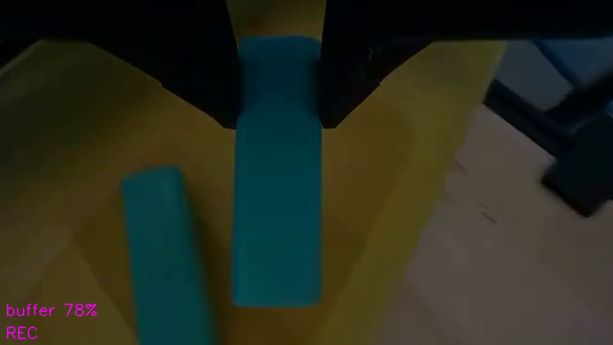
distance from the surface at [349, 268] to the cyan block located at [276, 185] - 7 centimeters
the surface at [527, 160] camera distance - 17 centimeters
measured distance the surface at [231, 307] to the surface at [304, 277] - 6 centimeters
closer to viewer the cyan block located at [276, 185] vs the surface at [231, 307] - the cyan block located at [276, 185]
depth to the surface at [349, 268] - 14 centimeters
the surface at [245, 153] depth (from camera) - 9 centimeters
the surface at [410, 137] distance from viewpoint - 17 centimeters
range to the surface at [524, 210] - 16 centimeters
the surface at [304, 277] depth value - 9 centimeters
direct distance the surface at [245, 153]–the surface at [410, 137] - 11 centimeters
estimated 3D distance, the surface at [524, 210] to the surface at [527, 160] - 3 centimeters
